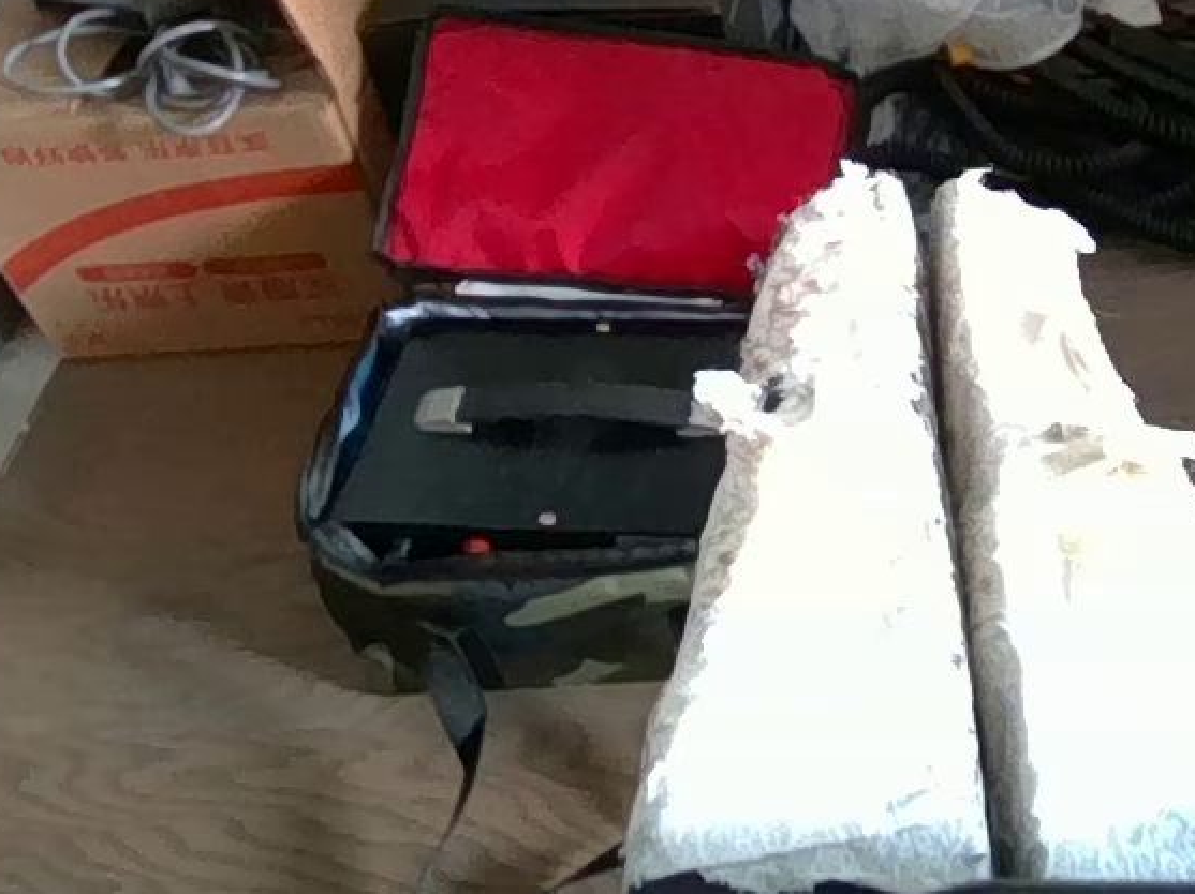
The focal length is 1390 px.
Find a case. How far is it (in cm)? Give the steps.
Pixel: (608, 166)
Edge pixels: (476, 678), (649, 34)
Size in pixels = √((649 − 476)² + (678 − 34)²) = 667 px
Real size ≈ 41.8 cm
Distance from the camera = focal length × real size ÷ size in pixels = 1390 × 41.8 ÷ 667 = 87.1 cm
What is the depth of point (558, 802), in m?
0.79
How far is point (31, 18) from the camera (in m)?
1.03
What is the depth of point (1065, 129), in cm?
110.8
